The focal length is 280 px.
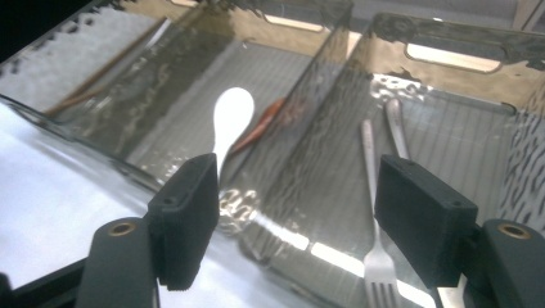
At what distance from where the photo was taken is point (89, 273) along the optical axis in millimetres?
52

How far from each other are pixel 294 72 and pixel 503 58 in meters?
0.21

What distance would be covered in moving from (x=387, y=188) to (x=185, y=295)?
19.6 centimetres

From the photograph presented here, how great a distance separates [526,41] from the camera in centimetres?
23.4

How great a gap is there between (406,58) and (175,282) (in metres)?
0.32

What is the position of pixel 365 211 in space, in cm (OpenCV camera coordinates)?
(8.1, 5.0, 24.2)

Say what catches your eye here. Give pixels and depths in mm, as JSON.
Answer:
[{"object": "smoky bin", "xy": [450, 49], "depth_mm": 271}]

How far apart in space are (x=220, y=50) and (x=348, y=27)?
0.18 meters

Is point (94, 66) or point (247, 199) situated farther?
point (94, 66)

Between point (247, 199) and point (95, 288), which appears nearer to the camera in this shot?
point (95, 288)

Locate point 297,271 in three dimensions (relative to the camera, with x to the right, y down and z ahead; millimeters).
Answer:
(20, 94, 222)

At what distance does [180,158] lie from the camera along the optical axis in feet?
0.98

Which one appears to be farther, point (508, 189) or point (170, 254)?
point (508, 189)

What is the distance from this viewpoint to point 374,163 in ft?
0.87

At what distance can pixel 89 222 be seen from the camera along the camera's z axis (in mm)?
270

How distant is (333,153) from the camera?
27.8 cm

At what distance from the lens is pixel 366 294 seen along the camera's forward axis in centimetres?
20.7

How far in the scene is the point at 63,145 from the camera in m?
0.33
